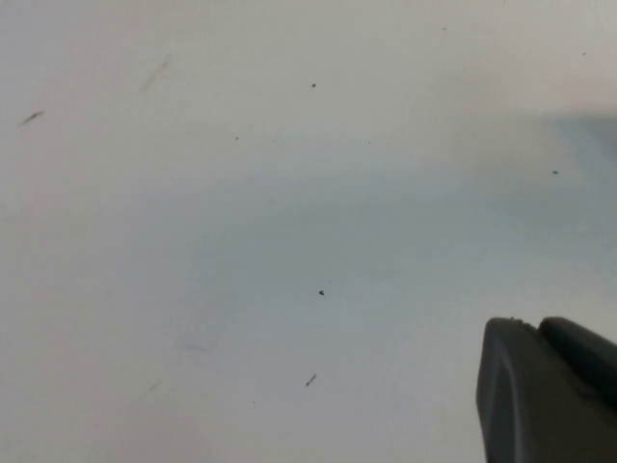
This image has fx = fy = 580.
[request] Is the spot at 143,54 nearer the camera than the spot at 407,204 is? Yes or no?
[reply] No.
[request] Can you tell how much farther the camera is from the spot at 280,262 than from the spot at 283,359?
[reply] 4.8 centimetres.
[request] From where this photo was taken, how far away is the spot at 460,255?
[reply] 33.3 centimetres.
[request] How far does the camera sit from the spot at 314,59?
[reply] 50.2 centimetres.
